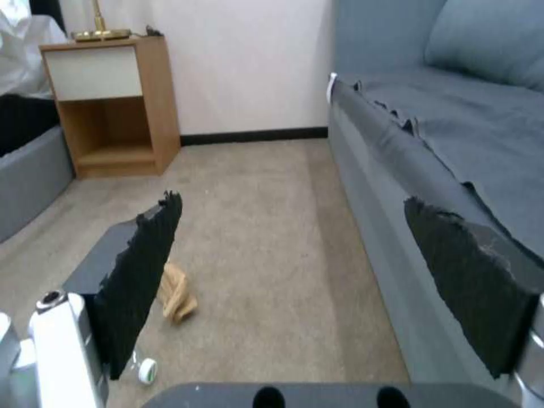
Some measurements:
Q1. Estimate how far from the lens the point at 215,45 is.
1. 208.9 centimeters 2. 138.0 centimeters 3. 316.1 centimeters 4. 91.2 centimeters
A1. 2. 138.0 centimeters

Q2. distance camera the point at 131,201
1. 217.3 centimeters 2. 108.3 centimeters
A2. 2. 108.3 centimeters

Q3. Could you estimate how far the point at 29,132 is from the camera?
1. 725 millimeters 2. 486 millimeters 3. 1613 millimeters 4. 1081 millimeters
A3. 4. 1081 millimeters

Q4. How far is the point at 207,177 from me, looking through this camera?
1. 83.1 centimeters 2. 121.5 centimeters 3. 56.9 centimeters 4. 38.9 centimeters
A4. 2. 121.5 centimeters

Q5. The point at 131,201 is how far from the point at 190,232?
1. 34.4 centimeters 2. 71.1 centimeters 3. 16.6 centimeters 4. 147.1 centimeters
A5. 1. 34.4 centimeters

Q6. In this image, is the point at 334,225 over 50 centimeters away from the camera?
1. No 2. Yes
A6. 2. Yes

